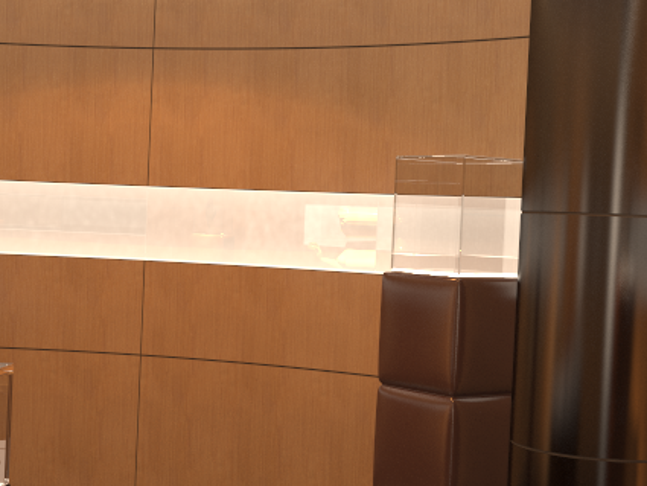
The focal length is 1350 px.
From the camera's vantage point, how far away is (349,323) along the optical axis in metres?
6.95

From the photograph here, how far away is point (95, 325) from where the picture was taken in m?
7.30

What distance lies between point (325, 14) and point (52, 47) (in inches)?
59.3

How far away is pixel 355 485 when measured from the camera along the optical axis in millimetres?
6928

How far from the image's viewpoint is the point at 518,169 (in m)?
5.82

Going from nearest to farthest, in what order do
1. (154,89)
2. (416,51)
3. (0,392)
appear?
(0,392) < (416,51) < (154,89)

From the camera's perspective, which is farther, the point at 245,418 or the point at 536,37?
the point at 245,418

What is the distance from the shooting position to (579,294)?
4.77m

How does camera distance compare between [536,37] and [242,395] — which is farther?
[242,395]

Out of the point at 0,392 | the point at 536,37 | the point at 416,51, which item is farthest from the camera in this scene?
the point at 416,51

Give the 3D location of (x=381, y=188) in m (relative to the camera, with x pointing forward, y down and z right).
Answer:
(6.87, -0.28, 0.29)

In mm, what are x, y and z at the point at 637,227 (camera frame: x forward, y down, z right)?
(4735, -52, 1058)

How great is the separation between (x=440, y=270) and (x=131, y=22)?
2.55 meters

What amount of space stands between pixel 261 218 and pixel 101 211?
0.89 metres

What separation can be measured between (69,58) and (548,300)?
348 centimetres

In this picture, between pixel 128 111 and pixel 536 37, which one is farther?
pixel 128 111

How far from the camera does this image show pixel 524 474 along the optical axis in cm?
491

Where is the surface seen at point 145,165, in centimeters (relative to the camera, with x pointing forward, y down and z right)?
(727, -42, -96)

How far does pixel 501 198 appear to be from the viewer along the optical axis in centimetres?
576

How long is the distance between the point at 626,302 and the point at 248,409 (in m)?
2.89

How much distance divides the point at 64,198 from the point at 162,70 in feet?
2.88

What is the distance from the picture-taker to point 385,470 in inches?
230

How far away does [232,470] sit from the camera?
719cm
